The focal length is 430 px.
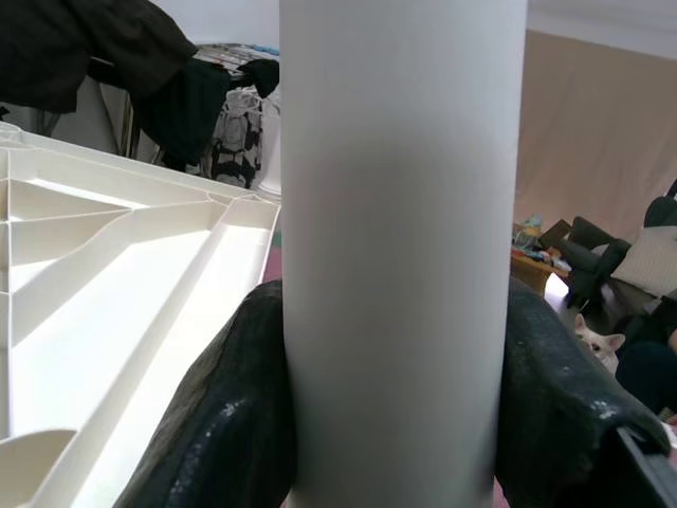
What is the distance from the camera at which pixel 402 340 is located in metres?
0.056

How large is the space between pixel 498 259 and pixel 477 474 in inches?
1.30

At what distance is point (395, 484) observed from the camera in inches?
2.41

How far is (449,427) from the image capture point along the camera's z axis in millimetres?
60

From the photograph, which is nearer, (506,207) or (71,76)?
(506,207)

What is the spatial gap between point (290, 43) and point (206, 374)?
0.049 metres

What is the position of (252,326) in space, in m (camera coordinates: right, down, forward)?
(-0.014, 0.012, 0.068)

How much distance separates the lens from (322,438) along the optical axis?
0.063 meters

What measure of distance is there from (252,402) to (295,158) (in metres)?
0.034

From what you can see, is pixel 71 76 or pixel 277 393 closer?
pixel 277 393

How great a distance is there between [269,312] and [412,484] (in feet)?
0.110

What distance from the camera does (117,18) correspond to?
827 millimetres

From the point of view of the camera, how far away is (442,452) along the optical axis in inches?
2.39

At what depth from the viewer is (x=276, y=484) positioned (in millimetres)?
62

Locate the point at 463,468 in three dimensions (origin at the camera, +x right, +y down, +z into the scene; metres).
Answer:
(0.018, 0.032, 0.063)

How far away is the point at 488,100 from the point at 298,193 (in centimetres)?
2.8

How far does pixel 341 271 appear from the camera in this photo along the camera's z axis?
5.7cm

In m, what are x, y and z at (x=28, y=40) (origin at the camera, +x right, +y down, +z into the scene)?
(-0.560, -0.369, 0.758)

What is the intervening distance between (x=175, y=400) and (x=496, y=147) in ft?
0.187

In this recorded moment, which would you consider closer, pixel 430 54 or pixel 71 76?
pixel 430 54

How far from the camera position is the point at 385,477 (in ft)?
0.201
